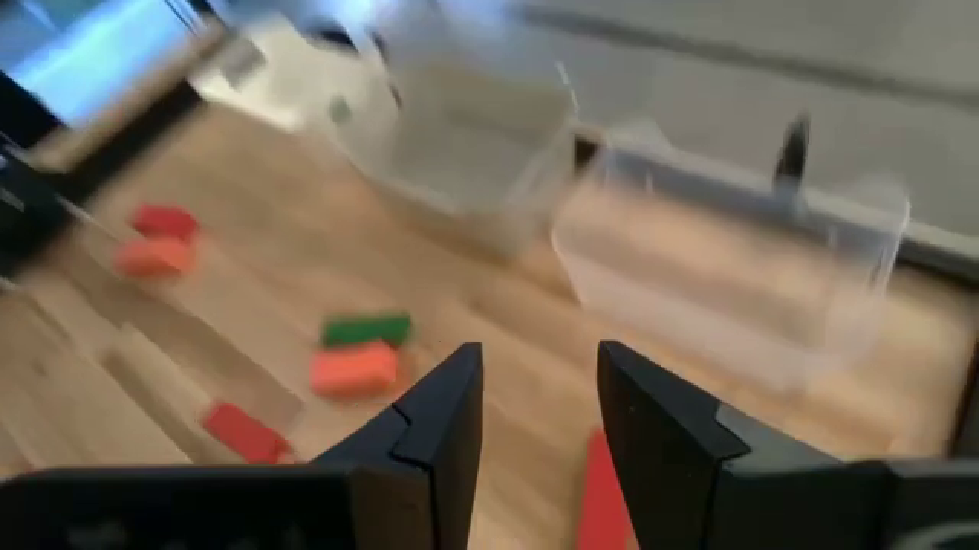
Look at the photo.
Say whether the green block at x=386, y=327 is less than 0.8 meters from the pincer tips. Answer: yes
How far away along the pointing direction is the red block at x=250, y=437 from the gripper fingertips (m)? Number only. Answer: 0.228
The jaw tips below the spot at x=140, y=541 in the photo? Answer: no
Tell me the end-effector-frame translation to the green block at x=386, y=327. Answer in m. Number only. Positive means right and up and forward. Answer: (-0.103, -0.129, 0.277)
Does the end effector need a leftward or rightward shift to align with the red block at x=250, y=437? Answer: left
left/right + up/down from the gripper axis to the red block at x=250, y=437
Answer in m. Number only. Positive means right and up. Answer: (-0.209, -0.203)
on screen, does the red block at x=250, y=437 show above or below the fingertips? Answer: below
